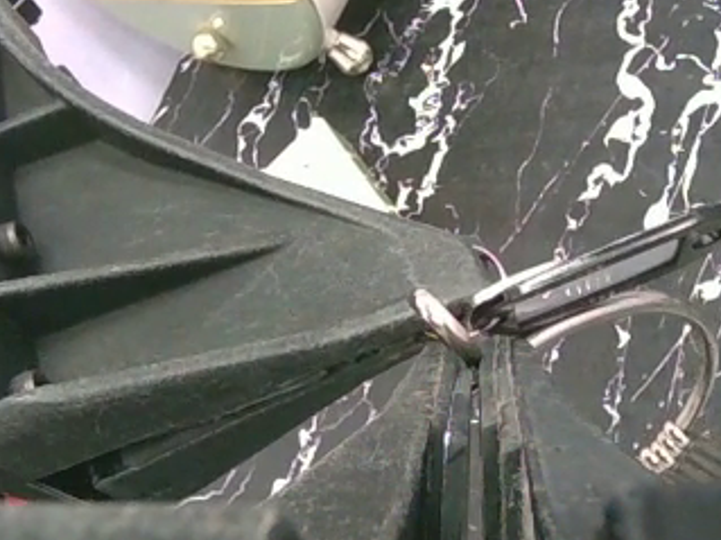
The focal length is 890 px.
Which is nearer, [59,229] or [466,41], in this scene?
[59,229]

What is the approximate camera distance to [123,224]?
0.545 ft

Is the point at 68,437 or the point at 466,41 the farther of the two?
the point at 466,41

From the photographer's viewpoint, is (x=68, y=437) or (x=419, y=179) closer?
(x=68, y=437)

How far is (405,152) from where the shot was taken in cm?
54.1

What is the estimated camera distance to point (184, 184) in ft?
0.55

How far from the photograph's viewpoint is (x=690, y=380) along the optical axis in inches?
14.92

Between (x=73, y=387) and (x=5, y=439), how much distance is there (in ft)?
0.04

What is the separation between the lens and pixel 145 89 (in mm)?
718

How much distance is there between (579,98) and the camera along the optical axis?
1.586 ft

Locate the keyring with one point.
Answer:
[688, 349]

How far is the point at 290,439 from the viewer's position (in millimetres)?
495

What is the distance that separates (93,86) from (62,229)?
1.822 feet

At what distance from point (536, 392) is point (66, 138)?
10.5cm

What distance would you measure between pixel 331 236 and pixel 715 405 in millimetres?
272

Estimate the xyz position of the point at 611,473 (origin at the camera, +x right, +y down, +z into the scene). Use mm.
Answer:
(25, 20, 86)

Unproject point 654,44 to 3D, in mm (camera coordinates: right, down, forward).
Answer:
(162, -125, 470)

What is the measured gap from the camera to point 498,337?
14.6cm
